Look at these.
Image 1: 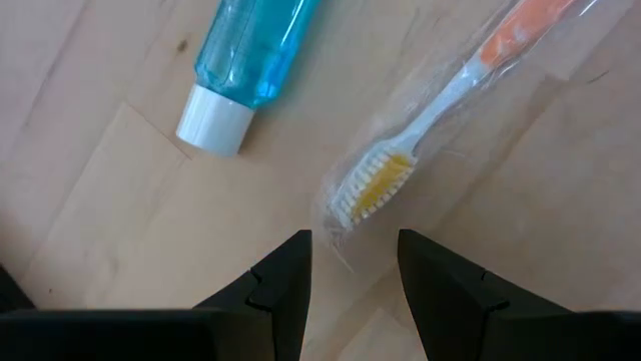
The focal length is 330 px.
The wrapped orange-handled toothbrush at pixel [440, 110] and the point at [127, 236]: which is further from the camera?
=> the point at [127, 236]
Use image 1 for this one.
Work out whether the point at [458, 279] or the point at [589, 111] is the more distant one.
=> the point at [589, 111]
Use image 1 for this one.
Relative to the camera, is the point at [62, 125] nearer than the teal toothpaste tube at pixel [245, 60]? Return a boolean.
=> false
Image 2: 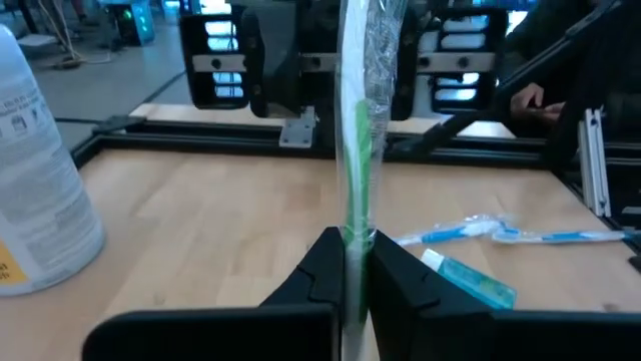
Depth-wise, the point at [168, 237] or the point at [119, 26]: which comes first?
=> the point at [168, 237]
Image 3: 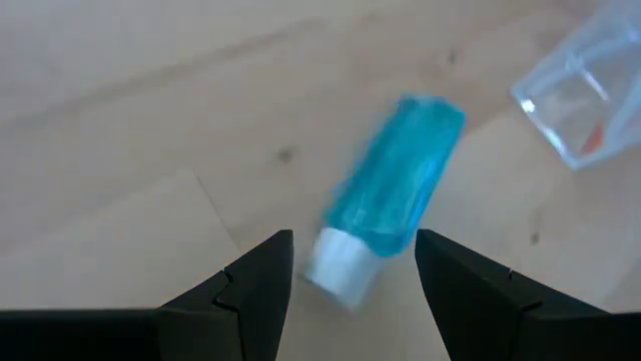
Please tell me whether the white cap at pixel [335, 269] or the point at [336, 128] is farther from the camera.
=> the point at [336, 128]
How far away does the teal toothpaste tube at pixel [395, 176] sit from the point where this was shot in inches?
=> about 4.9 in
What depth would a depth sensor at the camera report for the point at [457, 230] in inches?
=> about 5.4 in
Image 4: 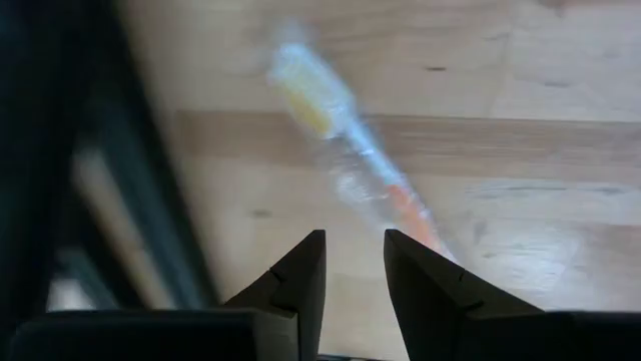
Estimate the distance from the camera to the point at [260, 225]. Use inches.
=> about 6.5 in
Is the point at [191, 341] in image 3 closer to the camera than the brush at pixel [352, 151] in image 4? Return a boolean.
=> true
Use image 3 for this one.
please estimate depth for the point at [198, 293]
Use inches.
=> about 2.5 in
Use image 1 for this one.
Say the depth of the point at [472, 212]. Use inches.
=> about 4.0 in
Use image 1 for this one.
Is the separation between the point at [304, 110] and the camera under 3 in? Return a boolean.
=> false
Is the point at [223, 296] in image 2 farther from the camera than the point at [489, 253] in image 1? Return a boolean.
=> true
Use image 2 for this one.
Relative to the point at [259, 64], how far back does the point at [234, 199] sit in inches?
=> about 9.6 in
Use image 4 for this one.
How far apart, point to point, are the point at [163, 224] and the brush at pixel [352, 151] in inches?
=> about 4.4 in
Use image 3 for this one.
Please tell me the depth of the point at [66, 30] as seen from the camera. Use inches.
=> about 5.4 in
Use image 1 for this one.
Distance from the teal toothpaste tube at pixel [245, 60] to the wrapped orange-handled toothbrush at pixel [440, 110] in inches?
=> about 2.5 in
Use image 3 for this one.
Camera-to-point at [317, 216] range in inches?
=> about 5.1 in
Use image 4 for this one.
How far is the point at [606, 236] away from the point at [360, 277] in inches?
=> about 4.4 in
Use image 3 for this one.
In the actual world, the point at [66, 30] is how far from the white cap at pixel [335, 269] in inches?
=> about 6.0 in
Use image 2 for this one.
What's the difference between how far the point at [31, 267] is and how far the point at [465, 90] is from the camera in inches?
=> about 3.8 in
